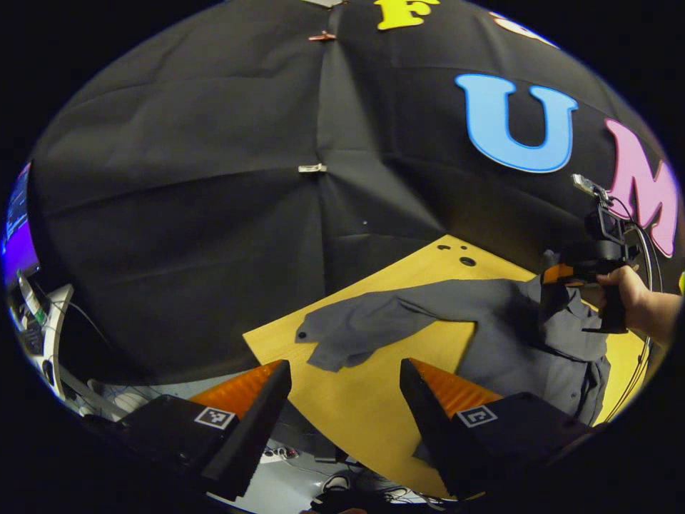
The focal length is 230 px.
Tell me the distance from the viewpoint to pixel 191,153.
46.6 cm
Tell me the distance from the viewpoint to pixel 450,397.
8.5 cm
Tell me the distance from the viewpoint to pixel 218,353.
73.4 cm
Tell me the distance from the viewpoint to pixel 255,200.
64.3 cm
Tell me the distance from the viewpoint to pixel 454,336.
36.3 cm
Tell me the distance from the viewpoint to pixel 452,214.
70.7 cm
